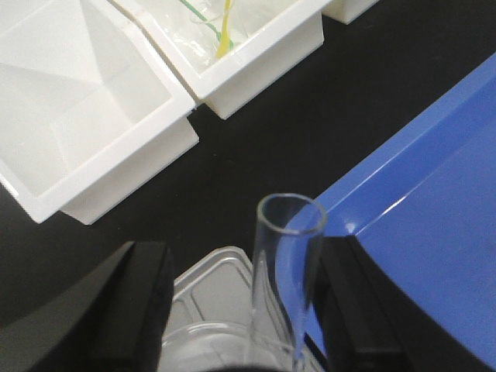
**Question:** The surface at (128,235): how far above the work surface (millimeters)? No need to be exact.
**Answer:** around 0 mm

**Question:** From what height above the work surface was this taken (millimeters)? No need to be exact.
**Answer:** around 240 mm

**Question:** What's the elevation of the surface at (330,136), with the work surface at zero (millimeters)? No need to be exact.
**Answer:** around 0 mm

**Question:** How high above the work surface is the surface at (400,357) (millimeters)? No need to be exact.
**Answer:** around 162 mm

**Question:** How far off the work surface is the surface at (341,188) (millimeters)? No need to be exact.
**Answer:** around 32 mm

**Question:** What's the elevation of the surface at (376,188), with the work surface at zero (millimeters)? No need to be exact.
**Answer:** around 22 mm

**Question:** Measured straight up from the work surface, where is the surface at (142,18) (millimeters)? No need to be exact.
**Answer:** around 113 mm

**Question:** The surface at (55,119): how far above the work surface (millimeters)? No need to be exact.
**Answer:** around 15 mm

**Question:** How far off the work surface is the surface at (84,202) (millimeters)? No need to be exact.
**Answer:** around 31 mm

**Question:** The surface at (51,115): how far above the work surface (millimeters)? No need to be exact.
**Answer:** around 22 mm

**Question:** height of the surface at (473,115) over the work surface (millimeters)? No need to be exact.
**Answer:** around 19 mm

